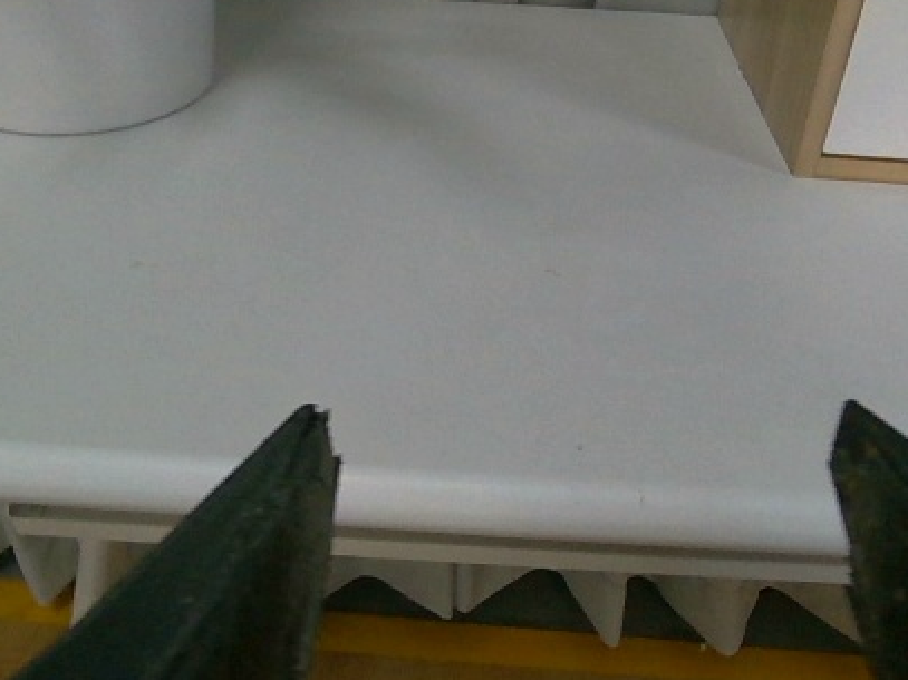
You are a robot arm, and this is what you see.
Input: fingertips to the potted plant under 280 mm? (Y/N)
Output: N.
